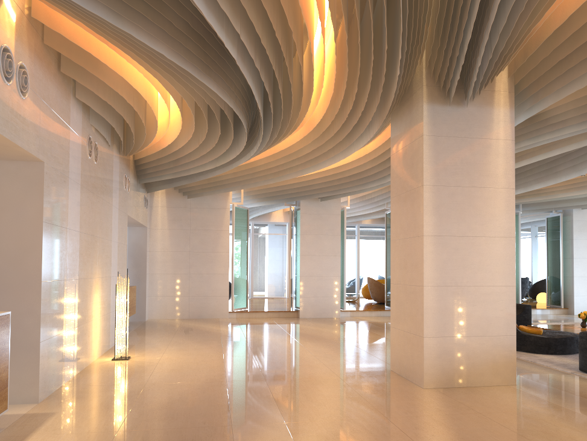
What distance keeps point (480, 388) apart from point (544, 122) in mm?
4288

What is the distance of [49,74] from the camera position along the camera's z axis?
618 centimetres

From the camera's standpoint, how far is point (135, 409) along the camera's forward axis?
5.47 meters

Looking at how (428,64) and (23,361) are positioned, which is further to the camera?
(428,64)

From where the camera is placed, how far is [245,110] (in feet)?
25.4

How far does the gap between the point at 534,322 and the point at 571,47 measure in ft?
35.8

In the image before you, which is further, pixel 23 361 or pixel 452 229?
pixel 452 229

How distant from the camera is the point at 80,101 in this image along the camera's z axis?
7597 millimetres

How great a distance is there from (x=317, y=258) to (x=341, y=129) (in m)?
7.34

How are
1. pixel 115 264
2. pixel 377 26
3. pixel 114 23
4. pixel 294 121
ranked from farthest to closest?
pixel 115 264 > pixel 294 121 > pixel 377 26 > pixel 114 23

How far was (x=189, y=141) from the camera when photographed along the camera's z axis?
1085 centimetres

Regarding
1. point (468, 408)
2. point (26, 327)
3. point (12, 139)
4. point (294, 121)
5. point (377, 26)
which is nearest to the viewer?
point (12, 139)

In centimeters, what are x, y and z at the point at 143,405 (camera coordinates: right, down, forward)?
(-159, 196, 567)

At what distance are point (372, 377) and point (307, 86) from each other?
451 cm

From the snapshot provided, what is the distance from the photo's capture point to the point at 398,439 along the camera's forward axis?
4.45 meters

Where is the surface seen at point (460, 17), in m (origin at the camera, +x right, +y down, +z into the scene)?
(1.57, -1.90, 5.06)

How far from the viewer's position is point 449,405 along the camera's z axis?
5.59m

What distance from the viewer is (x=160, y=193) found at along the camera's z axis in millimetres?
15828

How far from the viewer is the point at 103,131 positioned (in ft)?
29.1

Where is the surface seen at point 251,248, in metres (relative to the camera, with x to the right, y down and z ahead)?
(-1.82, 1.22, 23.24)

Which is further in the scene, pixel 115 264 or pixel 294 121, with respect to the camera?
pixel 115 264

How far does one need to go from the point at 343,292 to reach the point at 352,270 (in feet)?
25.0

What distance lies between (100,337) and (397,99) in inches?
238
